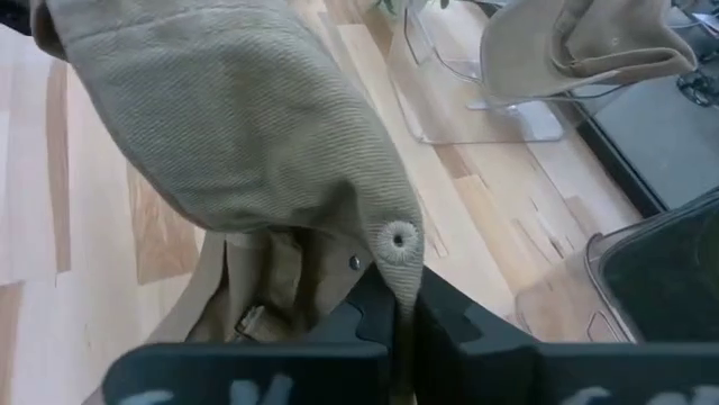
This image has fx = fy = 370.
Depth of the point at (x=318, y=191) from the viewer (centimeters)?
9.7
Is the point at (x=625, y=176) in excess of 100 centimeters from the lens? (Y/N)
N.
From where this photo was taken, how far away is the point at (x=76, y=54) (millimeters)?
92
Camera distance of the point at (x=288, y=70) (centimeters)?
9.1
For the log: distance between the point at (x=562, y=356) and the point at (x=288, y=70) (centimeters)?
8.3
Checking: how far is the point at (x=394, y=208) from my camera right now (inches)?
3.5
